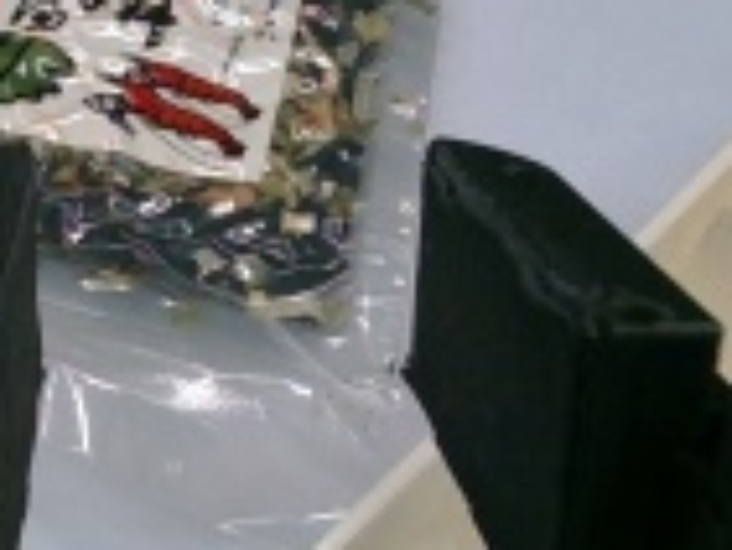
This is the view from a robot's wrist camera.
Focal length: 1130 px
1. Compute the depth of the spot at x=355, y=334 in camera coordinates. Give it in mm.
249 mm
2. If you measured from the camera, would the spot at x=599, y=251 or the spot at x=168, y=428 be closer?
the spot at x=599, y=251
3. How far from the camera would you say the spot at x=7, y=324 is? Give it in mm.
79 mm
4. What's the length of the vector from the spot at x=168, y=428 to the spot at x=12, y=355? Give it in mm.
155 mm
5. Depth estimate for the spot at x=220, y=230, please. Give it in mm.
255 mm
